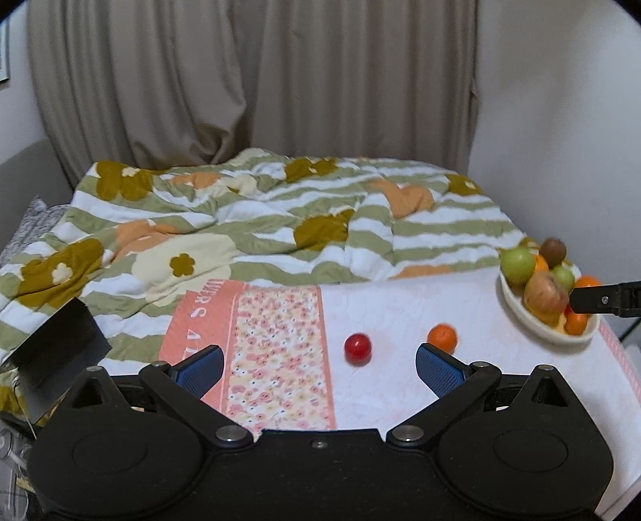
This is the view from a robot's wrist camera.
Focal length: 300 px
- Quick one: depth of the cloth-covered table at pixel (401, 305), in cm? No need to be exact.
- 38 cm or so.
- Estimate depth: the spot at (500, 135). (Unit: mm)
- The spot at (500, 135) sits about 1013 mm away.
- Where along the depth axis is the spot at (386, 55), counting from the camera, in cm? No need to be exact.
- I'd say 105 cm.
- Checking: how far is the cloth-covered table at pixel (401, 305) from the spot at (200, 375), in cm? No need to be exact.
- They're about 31 cm apart.
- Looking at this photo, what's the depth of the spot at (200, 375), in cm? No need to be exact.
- I'd say 12 cm.
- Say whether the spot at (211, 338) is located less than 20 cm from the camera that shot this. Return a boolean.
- False
